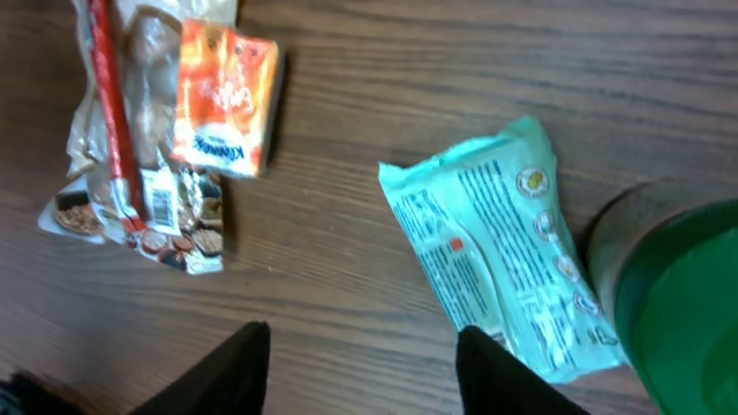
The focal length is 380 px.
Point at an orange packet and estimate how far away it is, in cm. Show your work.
Position in the image: (228, 61)
Endpoints: (217, 169), (233, 30)
Apparent size = sqrt((233 - 217)^2 + (169 - 30)^2) = 140 px
Physical size: about 7.6 cm
Distance from the camera = focal length * physical size / apparent size = 380 * 7.6 / 140 = 20.6 cm
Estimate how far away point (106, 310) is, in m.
0.327
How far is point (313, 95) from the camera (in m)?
0.214
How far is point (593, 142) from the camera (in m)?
0.163
